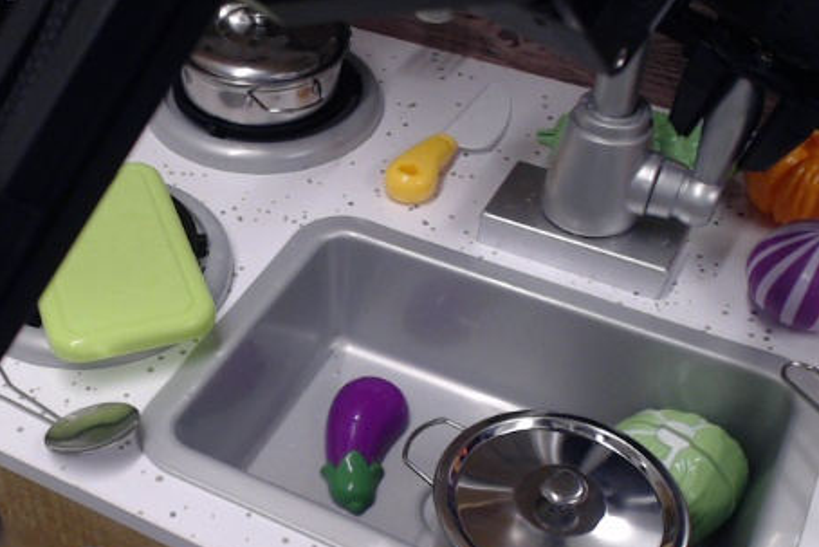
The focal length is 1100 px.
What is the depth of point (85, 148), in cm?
17.4
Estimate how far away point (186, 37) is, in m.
0.175
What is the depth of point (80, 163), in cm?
17.5
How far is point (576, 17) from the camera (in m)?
0.174
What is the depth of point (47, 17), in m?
0.170
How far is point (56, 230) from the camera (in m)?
0.179
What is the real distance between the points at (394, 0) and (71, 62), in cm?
5.0
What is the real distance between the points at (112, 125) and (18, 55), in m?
0.018
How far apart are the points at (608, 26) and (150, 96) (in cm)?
7.7
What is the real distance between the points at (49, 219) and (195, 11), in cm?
4.0
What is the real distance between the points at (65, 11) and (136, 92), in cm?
1.6
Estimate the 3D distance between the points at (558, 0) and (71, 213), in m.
0.083
